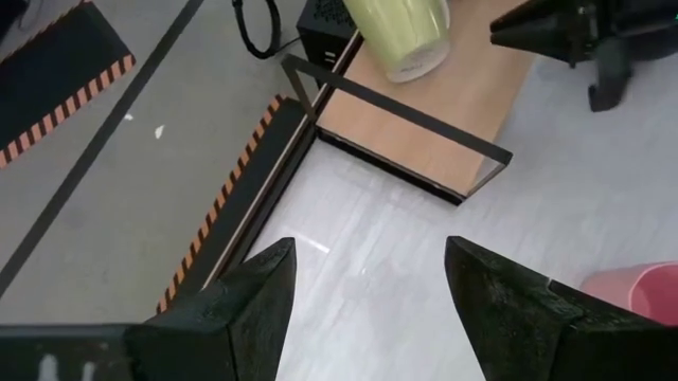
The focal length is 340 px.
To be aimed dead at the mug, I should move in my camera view up.
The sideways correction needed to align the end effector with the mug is 5.3 cm right.
